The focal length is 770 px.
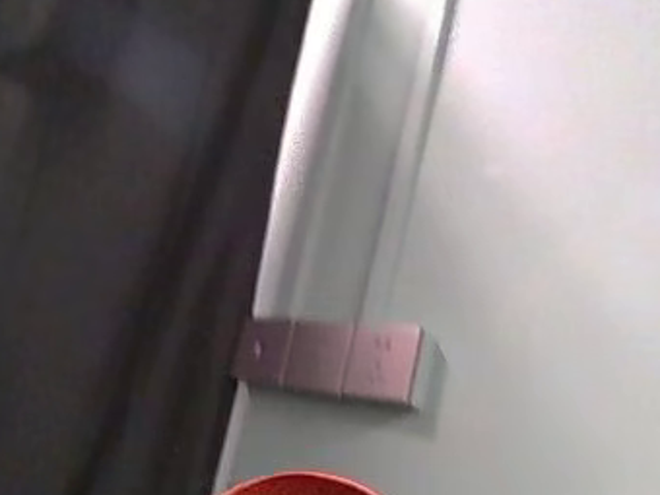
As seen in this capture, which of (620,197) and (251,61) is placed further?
(251,61)

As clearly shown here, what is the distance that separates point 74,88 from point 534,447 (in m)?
0.664

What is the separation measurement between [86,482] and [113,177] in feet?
1.237

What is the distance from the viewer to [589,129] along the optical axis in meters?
0.896

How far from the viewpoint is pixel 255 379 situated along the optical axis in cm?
96.5

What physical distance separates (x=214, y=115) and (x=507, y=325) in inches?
18.88

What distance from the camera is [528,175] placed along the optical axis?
0.914 metres

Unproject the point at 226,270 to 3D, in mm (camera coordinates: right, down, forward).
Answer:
(-141, 32, 1024)

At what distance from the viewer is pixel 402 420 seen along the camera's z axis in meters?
0.880

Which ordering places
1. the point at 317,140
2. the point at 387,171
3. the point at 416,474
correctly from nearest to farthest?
the point at 416,474
the point at 387,171
the point at 317,140

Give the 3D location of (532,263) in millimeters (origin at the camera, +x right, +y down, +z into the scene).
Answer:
(220, 18, 871)

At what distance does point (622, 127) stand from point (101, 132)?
1.972 feet

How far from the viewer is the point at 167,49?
1008 millimetres

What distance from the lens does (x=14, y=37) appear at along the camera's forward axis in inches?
33.93

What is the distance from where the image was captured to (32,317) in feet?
2.824

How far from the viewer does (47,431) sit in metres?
0.859

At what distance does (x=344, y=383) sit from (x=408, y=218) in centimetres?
22.8

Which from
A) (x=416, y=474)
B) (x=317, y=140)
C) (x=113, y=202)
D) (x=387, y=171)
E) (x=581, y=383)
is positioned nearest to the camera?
(x=581, y=383)

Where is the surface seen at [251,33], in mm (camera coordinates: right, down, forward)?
(-114, -304, 1101)

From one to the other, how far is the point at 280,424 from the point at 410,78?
0.494 m

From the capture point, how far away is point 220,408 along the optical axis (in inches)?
38.67

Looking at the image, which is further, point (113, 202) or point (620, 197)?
point (113, 202)

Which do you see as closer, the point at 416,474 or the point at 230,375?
the point at 416,474
